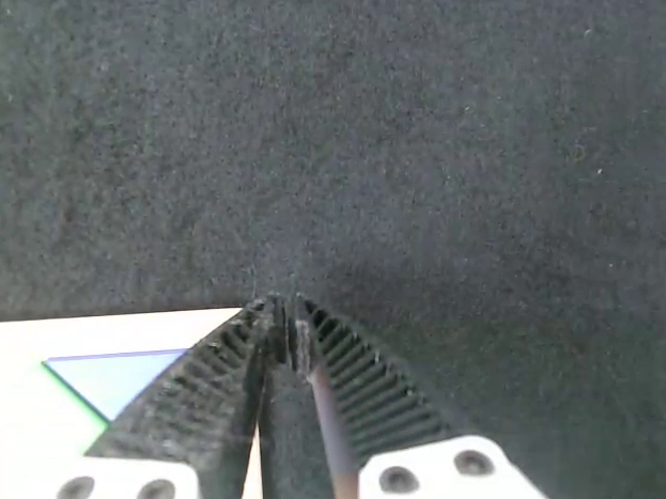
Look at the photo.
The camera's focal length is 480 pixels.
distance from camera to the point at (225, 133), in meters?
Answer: 0.154
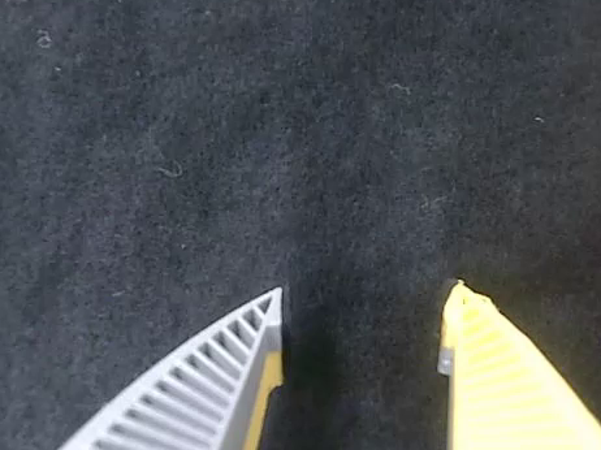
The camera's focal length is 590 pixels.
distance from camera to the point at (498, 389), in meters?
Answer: 0.094
